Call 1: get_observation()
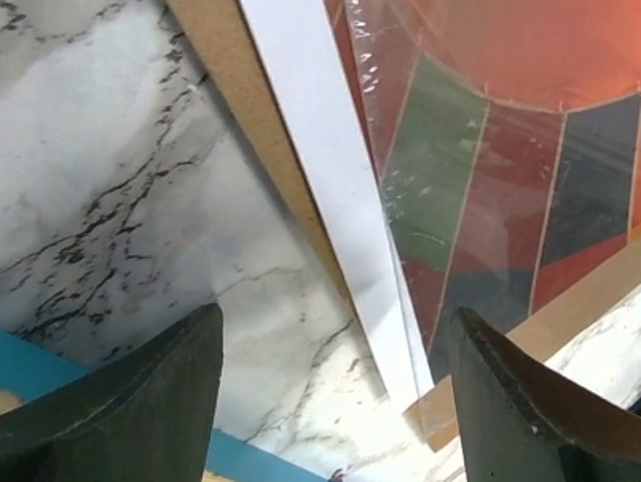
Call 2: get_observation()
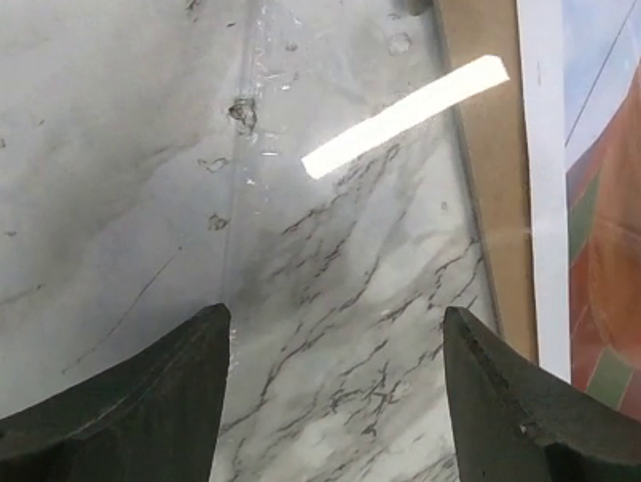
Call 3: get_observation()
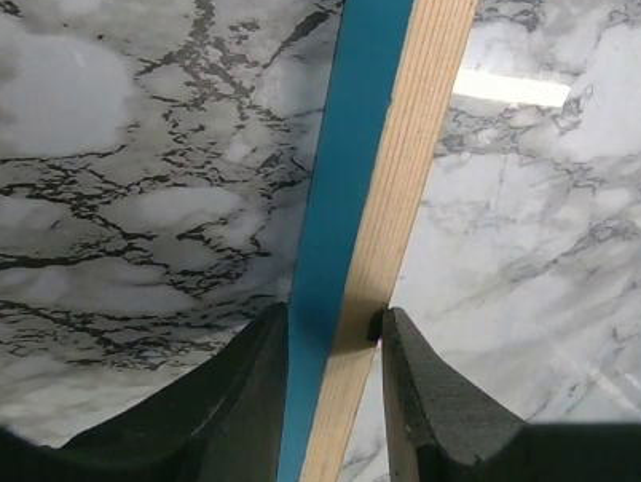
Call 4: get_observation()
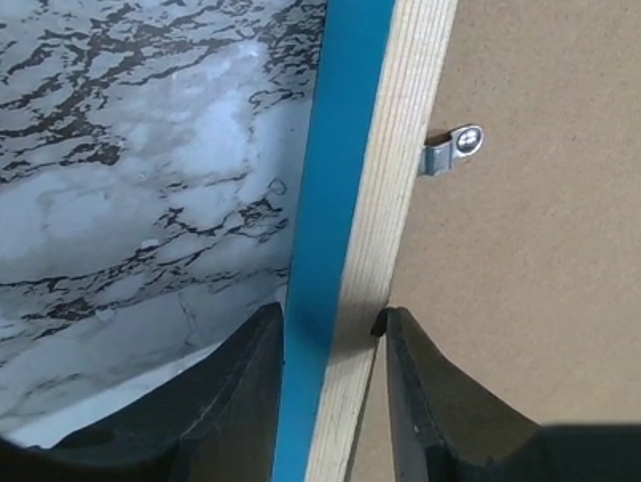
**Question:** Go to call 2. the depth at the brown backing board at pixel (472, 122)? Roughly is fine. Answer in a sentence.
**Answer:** Looking through the camera, the brown backing board at pixel (472, 122) is about 164 millimeters away.

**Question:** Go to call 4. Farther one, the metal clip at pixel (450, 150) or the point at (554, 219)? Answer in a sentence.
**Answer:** Of the metal clip at pixel (450, 150) and the point at (554, 219), the one with the larger depth is the point at (554, 219).

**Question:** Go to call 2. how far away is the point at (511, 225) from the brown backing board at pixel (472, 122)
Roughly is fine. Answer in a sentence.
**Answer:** The estimated distance from the point at (511, 225) to the brown backing board at pixel (472, 122) is 38 millimeters.

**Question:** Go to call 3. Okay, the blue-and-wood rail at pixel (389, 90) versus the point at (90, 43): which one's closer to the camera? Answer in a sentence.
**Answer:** Weighing the blue-and-wood rail at pixel (389, 90) against the point at (90, 43) for camera distance, the nearer is the point at (90, 43).

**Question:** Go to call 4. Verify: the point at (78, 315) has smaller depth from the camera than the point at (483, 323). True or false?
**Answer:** true

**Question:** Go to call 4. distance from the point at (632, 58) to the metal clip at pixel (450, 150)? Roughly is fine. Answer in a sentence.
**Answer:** The direct distance between the point at (632, 58) and the metal clip at pixel (450, 150) works out to 62 millimeters.

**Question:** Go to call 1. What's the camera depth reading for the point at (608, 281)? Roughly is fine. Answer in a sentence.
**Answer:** Seen from the camera, the point at (608, 281) lies at a depth of 230 millimeters.

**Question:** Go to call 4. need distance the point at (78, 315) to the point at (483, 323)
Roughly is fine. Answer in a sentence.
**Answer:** The point at (78, 315) and the point at (483, 323) sit about 118 millimeters from each other.

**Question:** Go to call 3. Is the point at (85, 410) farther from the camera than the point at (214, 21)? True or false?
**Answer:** true

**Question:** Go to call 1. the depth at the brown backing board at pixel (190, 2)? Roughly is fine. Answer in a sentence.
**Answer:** The z-distance from the camera to the brown backing board at pixel (190, 2) is 112 millimeters.

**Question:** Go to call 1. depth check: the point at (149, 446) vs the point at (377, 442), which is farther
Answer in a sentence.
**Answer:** Between the point at (149, 446) and the point at (377, 442), the object deeper in the scene is the point at (377, 442).

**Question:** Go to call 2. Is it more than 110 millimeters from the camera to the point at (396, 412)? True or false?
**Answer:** true

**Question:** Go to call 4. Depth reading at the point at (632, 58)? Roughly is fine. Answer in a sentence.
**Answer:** The z-distance from the camera to the point at (632, 58) is 159 millimeters.

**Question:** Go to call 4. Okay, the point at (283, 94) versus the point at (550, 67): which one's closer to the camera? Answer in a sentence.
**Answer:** Of the point at (283, 94) and the point at (550, 67), nearest the camera position is the point at (283, 94).

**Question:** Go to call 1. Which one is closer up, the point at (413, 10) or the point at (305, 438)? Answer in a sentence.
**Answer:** Out of the point at (413, 10) and the point at (305, 438), closest to the camera is the point at (413, 10).

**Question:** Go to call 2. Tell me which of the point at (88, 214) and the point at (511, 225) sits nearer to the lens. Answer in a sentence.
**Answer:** Comparing how far the point at (88, 214) and the point at (511, 225) are from the camera, the nearer is the point at (88, 214).

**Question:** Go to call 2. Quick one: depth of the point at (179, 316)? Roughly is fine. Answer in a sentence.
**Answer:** Measured from the camera, the point at (179, 316) is 148 millimeters away.

